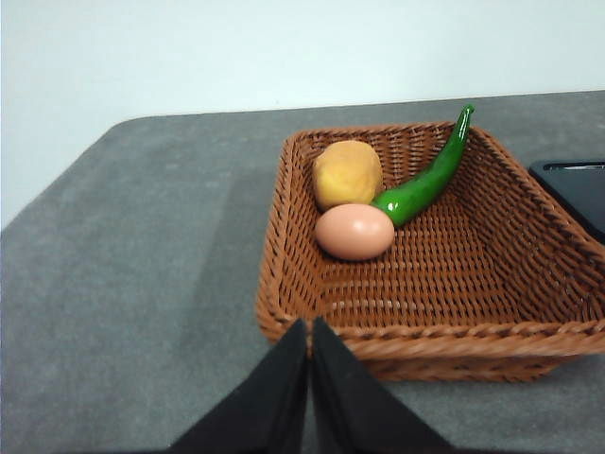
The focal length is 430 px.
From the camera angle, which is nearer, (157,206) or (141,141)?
(157,206)

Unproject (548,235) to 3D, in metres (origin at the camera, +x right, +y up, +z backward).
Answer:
(0.155, -0.006, -0.280)

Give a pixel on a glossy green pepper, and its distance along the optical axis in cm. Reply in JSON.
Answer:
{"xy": [430, 178], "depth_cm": 38.1}

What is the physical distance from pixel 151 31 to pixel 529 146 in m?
0.553

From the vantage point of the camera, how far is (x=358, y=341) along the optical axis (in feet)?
0.650

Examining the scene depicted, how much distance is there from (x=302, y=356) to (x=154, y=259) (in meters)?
0.294

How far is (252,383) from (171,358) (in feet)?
0.678

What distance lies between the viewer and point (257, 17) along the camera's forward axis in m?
0.642

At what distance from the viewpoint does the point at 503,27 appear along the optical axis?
26.36 inches

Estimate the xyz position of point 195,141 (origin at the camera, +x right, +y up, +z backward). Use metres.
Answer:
(-0.162, 0.122, -0.608)

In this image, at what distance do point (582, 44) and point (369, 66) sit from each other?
0.346 metres

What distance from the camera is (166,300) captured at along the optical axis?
319mm

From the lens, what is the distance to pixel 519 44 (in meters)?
0.683

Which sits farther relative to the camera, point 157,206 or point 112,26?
point 112,26

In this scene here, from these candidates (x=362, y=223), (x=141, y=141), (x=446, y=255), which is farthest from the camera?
(x=141, y=141)

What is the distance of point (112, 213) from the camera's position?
1.427 ft

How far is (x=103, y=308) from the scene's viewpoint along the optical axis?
315 millimetres

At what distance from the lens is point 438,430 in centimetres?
22.4

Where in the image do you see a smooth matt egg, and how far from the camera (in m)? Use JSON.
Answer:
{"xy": [355, 232], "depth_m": 0.309}

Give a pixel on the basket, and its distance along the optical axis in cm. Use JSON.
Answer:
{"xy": [492, 285], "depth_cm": 30.5}
